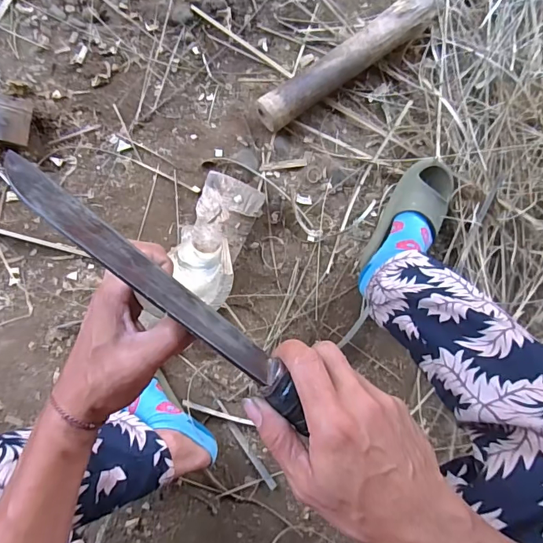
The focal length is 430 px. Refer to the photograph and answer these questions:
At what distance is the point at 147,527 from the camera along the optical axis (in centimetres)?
74.9

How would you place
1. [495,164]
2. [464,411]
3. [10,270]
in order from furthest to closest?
[495,164] → [10,270] → [464,411]

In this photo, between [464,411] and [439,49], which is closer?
[464,411]

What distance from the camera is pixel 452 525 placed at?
259mm

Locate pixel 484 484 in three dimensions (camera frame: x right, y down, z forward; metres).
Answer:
(0.200, 0.199, 0.426)

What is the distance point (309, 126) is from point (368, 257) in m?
0.263

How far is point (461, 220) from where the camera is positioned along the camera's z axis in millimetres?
811

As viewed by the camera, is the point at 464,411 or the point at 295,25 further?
the point at 295,25

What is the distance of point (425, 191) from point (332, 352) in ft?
1.816

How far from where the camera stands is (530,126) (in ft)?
2.618

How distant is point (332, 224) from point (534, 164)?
1.288ft

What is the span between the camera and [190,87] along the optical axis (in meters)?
0.768

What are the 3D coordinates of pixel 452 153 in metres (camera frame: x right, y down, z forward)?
(0.337, -0.222, 0.800)

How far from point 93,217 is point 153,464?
42.3cm

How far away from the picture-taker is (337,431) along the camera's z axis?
0.254 m

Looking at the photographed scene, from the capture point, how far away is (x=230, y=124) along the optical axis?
774 mm

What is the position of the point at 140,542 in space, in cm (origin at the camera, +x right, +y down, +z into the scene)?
(-21.9, 44.9, 74.9)

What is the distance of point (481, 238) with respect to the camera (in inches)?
31.88

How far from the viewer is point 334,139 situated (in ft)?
2.593

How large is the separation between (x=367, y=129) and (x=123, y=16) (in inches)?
19.19

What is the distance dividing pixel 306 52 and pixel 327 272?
41.4 centimetres

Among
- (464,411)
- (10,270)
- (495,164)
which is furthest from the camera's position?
(495,164)
